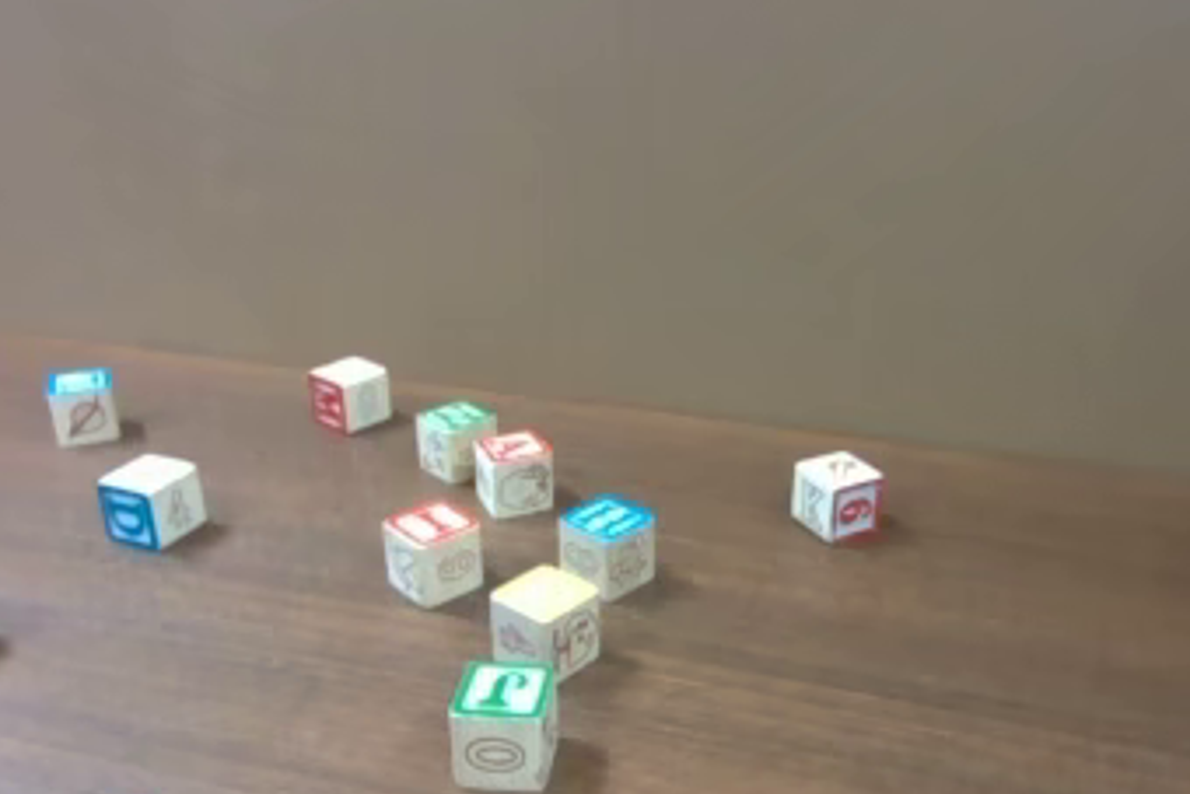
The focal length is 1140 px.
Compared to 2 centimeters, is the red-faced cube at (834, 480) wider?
yes
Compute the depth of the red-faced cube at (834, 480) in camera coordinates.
51.8 centimeters
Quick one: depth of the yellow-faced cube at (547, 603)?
41.6 centimeters
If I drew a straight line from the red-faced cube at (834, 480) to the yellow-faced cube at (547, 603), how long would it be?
16.0 centimeters
